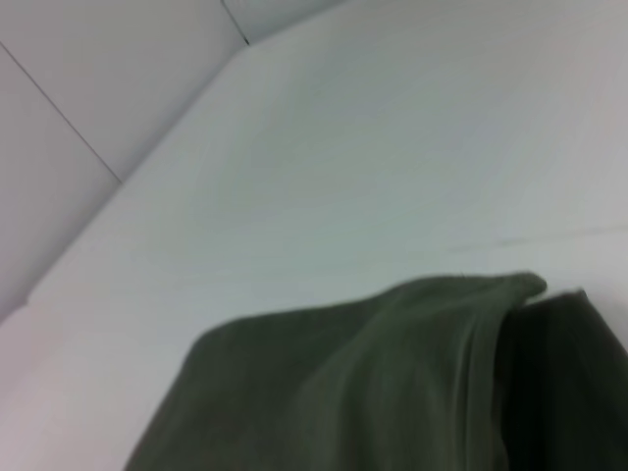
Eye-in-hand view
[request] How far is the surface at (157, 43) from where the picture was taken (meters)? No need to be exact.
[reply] 0.96m
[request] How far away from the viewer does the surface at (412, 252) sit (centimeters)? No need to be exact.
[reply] 39cm
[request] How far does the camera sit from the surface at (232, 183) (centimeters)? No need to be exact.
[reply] 65cm
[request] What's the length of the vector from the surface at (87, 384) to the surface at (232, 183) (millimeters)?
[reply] 258mm
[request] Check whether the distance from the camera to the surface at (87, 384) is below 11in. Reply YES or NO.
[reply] NO
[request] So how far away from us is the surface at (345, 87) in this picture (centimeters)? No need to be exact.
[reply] 68cm
